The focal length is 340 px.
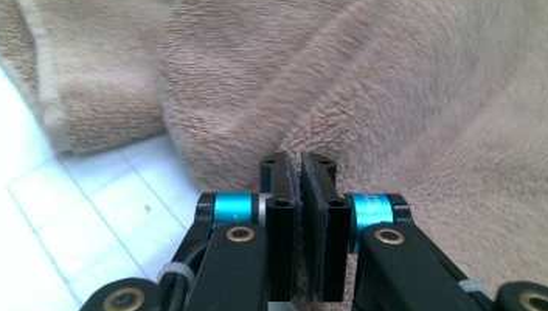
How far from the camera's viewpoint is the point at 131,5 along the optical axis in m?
0.16

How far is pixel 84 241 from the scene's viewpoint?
113 millimetres

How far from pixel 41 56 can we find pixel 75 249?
0.09 m

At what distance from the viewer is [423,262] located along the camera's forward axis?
64mm

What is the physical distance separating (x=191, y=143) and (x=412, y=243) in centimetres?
7.0

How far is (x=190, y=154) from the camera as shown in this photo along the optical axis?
10.8 centimetres

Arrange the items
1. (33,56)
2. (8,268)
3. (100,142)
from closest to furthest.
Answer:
(8,268) < (100,142) < (33,56)

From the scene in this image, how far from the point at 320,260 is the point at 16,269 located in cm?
10.0

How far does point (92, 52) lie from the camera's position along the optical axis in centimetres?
14.8

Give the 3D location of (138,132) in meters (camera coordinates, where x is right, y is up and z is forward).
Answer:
(-0.056, 0.009, 0.138)

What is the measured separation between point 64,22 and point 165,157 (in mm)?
83

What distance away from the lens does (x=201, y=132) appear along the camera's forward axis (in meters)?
0.11

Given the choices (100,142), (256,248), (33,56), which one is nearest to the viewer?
(256,248)

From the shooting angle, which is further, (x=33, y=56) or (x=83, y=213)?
(x=33, y=56)

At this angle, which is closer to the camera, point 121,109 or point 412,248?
point 412,248

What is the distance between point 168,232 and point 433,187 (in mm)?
104

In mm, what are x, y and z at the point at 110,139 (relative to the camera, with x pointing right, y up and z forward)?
(-66, 7, 134)

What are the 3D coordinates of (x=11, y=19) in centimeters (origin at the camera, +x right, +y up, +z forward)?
(-12.8, 6.6, 16.1)

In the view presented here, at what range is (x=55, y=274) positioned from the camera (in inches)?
4.19

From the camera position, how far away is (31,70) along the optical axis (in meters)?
0.15

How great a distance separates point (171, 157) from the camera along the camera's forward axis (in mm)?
136

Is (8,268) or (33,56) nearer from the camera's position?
(8,268)

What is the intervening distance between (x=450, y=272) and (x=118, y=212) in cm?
10.7
